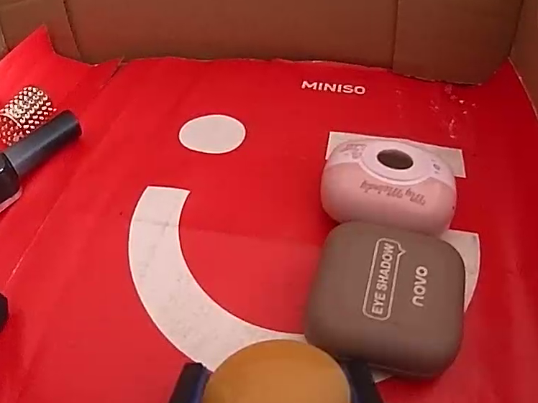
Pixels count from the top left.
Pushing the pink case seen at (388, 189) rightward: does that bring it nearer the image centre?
No.
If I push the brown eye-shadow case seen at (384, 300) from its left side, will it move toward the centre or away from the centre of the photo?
Away from the centre.
